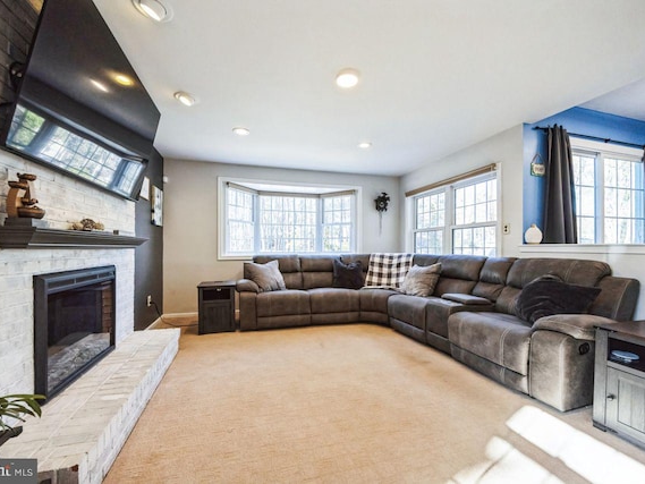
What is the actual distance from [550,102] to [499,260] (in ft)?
5.11

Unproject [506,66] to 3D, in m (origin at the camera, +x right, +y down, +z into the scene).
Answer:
(1.34, -1.29, 2.07)

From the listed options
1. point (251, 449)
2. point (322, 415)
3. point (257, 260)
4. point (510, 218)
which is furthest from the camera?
point (257, 260)

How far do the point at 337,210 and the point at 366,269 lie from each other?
131 centimetres

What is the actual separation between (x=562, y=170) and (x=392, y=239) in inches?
110

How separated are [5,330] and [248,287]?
2.43m

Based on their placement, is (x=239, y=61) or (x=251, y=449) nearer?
(x=251, y=449)

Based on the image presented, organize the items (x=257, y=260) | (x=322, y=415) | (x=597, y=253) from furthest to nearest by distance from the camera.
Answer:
(x=257, y=260) > (x=597, y=253) > (x=322, y=415)

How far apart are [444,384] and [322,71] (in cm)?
255

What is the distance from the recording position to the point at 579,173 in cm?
323

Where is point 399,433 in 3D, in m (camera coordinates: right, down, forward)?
(0.43, 1.08, 1.58)

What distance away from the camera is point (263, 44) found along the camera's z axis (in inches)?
72.5

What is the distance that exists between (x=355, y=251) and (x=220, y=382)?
11.4 feet

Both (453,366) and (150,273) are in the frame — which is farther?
(150,273)

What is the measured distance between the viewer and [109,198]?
2.32m

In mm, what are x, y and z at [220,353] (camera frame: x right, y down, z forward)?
(-1024, 1114, 2817)

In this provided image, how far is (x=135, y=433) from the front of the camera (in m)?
1.57

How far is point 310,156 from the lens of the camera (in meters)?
4.20

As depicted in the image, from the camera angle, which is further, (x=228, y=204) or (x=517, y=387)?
(x=228, y=204)

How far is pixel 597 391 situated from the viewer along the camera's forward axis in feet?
5.42

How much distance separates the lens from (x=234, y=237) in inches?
185

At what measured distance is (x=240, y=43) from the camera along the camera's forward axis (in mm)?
1834

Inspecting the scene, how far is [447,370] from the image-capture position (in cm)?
241
